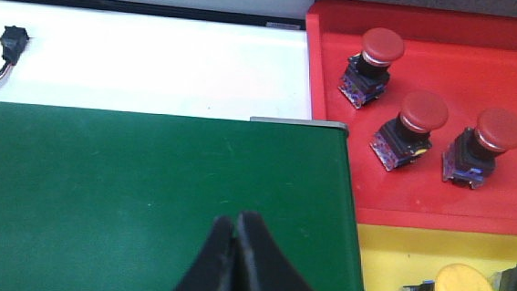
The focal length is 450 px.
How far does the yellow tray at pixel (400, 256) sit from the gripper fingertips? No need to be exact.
~30 cm

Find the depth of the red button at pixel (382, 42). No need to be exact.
~39 cm

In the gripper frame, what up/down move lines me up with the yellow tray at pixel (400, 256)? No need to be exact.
16 cm down

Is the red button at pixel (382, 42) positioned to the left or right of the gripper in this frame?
Right

